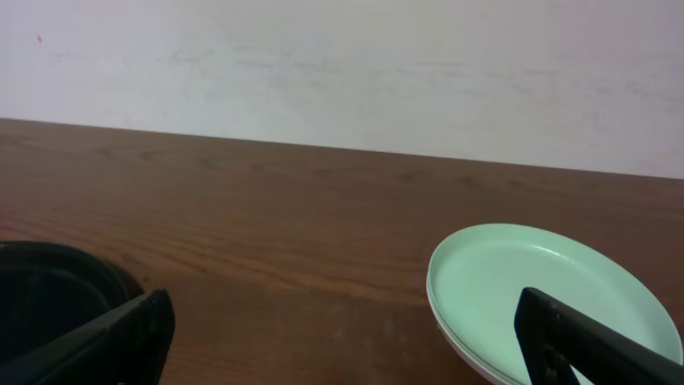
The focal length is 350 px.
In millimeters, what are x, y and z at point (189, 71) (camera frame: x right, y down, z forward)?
(-262, -210, 605)

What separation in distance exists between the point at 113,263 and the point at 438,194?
40.4 centimetres

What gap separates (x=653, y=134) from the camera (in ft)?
1.705

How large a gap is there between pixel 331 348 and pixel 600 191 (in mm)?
469

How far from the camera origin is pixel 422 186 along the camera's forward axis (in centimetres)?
50.8

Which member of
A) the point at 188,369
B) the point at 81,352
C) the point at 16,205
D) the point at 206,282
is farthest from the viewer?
the point at 16,205

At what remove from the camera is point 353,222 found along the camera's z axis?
1.403 ft

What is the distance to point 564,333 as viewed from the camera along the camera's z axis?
0.075 metres

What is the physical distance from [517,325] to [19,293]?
40.8cm

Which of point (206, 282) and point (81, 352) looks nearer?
point (81, 352)

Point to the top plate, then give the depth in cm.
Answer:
(513, 283), 33.0 cm

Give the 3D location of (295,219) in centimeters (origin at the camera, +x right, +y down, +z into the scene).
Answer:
(-5.4, 3.6, 43.0)

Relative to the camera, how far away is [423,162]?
0.579 m

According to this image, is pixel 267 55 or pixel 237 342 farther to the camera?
pixel 267 55

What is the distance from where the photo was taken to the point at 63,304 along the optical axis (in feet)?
0.994

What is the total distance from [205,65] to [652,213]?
0.706 m

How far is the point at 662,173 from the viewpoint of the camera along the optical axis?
54.4cm

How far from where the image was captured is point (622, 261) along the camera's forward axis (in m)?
0.374
